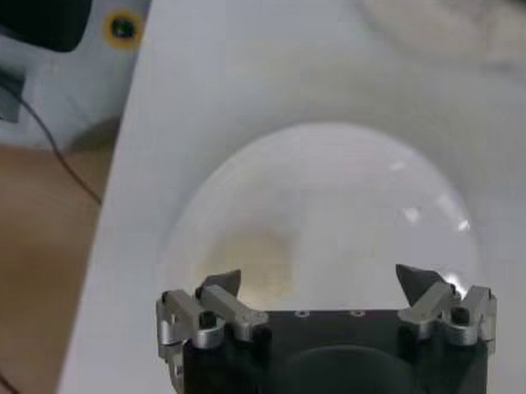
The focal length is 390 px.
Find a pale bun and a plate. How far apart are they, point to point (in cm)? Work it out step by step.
Pale bun: pixel (247, 255), depth ≈ 37.0 cm
Plate: pixel (324, 200), depth ≈ 38.3 cm
Gap across the image ≈ 9.1 cm
Depth gap = 38.3 - 37.0 = 1.3 cm
Total distance = sqrt(gap across the image^2 + depth gap^2) = sqrt(9.1^2 + 1.3^2) = 9.2 cm
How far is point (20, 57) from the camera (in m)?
0.813
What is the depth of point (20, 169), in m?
1.056
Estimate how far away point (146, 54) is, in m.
0.359
